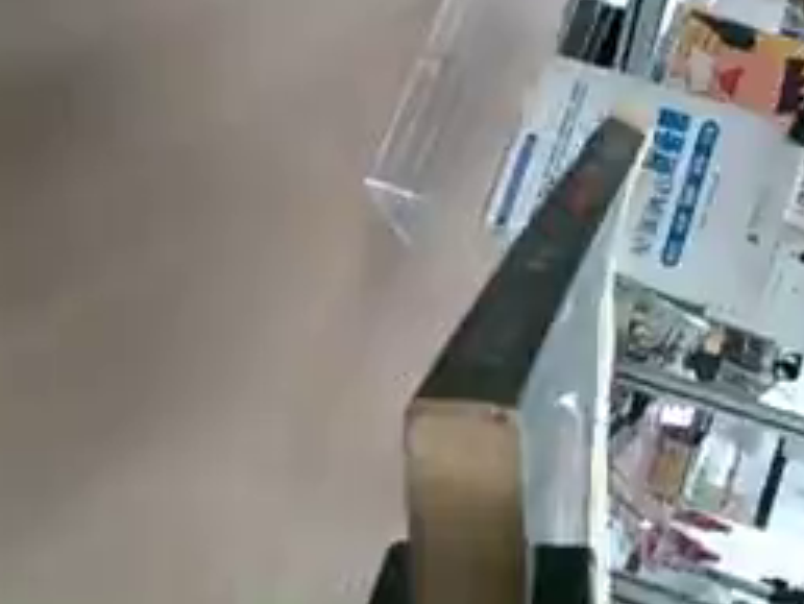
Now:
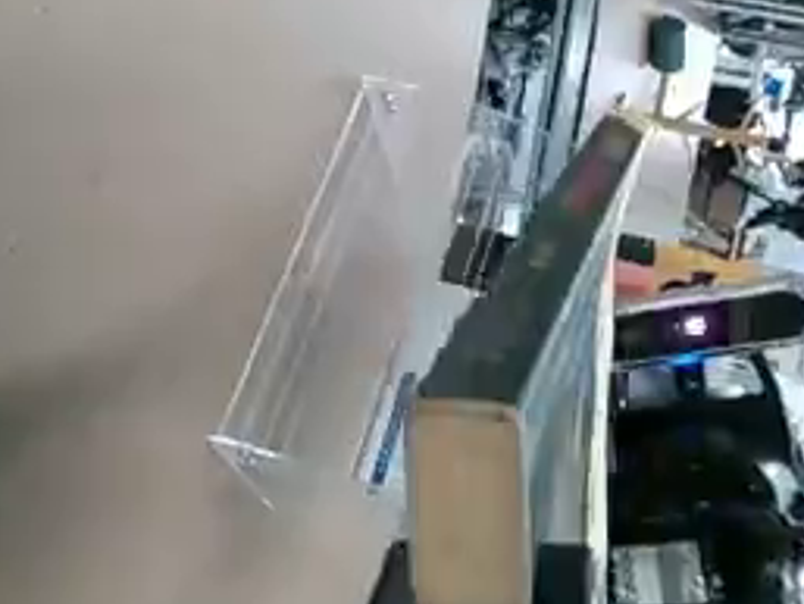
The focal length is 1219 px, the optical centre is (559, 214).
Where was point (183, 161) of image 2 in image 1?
out of view
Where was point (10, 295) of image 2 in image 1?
[227, 54]
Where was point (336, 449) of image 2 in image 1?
[468, 193]
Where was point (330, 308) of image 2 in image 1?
[462, 72]
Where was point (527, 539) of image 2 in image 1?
moved
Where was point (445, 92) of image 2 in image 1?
out of view
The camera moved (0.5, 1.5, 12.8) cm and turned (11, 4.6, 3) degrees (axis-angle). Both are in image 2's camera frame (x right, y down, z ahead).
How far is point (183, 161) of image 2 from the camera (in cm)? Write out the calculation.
Match in image 1: out of view, so can't triangulate
Depth ≈ 71.2 cm
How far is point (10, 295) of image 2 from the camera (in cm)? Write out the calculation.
Match in image 1: (227, 54)
Lens distortion: small
Without the rotation = (227, 54) rotated by (-11, -4.6, -3) degrees = (119, 309)
Parallax in x = 119 - 10 = 109 px
Pixels from centre = 119 - 559 = -440 px
Depth = (focal length * move right - pixels from centre * move ahead) / parallax = (1219 * 0.5 - (-440) * 12.8) / 109 = (609.5 - (-5632)) / 109 = 6241.5 / 109 = 57.3 cm
